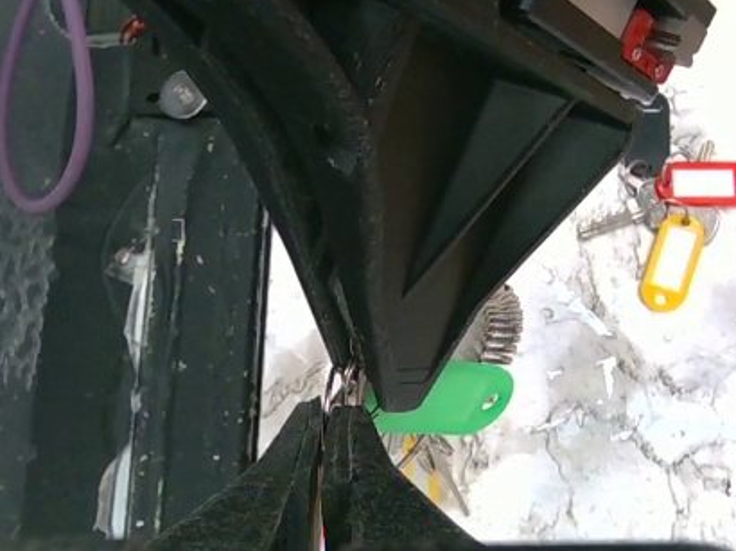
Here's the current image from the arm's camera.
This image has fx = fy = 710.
Q: If a reach ended at the green tag seen at column 469, row 397 instead of the yellow tag seen at column 679, row 243, which way must the arm go to fix it, left or right?
A: Right
Q: If this photo were turned upside down, would the yellow tag seen at column 679, row 243 show up to the right or left of the green tag seen at column 469, row 397?
A: Left
Q: Cutting a taut straight cable from the camera to each object, which object, the yellow tag seen at column 679, row 243 or the green tag seen at column 469, row 397, gets the longer cable?
A: The yellow tag
Q: With a depth crop keeping only points farther than some threshold, which of the red-tagged key seen at column 700, row 182 or the green tag seen at column 469, row 397 could be kept while the other is removed?
A: The red-tagged key
